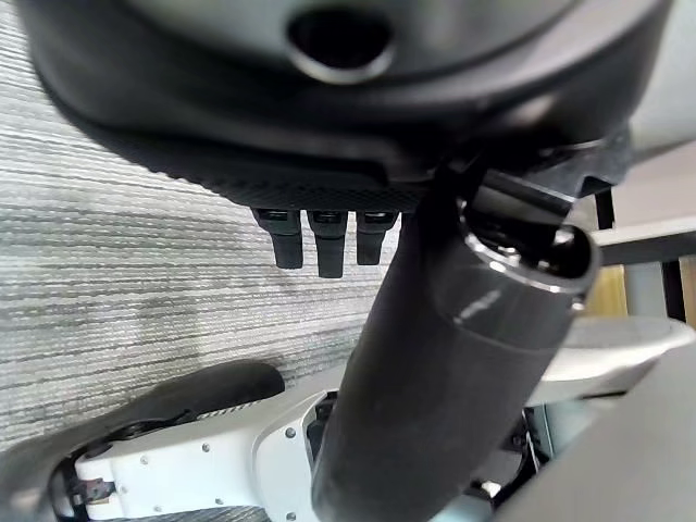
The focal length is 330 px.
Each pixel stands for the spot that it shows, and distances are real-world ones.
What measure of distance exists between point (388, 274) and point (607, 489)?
0.222ft

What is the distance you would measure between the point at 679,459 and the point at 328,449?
0.079 meters

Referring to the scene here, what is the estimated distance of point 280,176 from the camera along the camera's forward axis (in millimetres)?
63

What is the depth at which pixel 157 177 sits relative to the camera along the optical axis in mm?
261

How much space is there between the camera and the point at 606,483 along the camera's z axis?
0.239 feet

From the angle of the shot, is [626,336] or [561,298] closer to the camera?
[561,298]

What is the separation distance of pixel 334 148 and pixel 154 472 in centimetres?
18.5

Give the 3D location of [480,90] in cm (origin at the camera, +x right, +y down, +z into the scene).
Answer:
(1.6, -2.5, 4.5)

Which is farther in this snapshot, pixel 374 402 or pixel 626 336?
pixel 626 336

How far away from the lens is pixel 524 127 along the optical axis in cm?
5.1

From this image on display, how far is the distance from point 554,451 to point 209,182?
149 millimetres

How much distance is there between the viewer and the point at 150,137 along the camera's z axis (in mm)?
51

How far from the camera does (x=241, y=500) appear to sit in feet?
0.507

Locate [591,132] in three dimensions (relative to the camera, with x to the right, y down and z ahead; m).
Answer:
(0.038, -0.024, 0.055)

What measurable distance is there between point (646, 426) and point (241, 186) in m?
0.114

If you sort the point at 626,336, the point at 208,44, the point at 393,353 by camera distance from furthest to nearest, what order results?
1. the point at 626,336
2. the point at 393,353
3. the point at 208,44

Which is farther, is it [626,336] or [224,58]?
[626,336]

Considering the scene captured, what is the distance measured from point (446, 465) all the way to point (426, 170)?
0.057 meters

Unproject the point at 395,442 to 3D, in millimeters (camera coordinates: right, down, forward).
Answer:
(6, 34, 65)

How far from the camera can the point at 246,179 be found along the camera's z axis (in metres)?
0.064

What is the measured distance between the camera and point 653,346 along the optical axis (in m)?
0.120

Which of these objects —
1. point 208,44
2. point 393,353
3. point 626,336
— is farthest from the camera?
point 626,336

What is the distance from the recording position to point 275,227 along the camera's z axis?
0.482 feet
